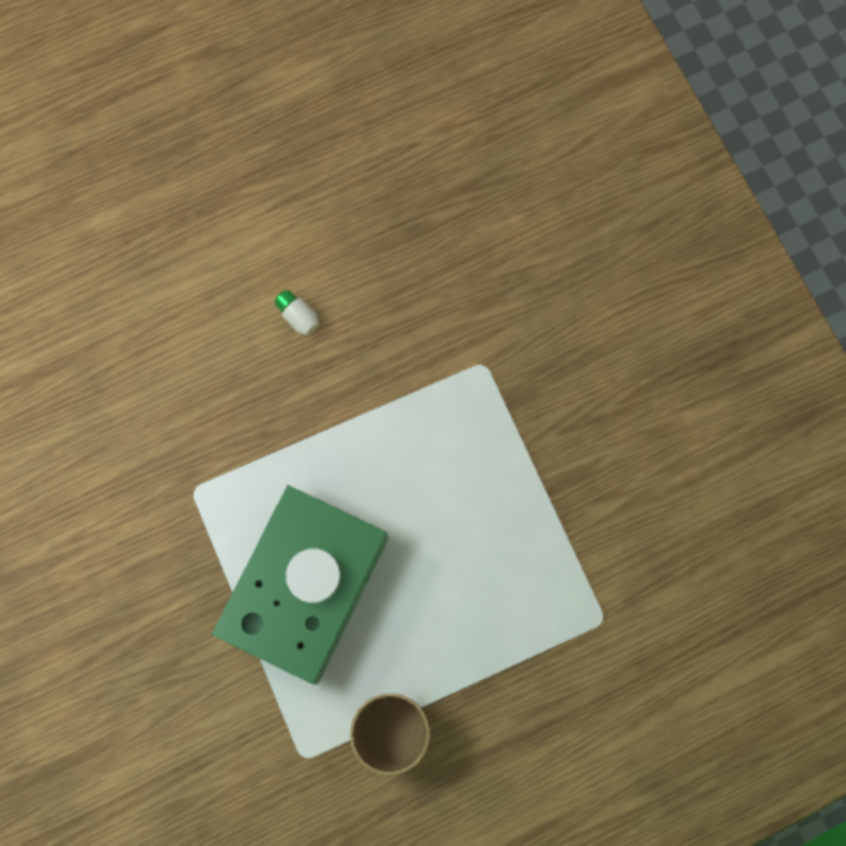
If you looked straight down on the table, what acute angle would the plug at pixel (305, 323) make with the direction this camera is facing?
41 deg
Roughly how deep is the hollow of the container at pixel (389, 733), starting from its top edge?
0.05 m
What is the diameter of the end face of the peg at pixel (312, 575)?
0.04 m
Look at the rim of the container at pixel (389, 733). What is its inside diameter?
0.05 m
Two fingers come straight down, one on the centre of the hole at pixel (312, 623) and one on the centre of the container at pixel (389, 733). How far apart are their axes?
0.10 m
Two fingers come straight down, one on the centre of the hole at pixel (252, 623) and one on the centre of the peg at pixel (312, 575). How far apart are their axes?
0.06 m
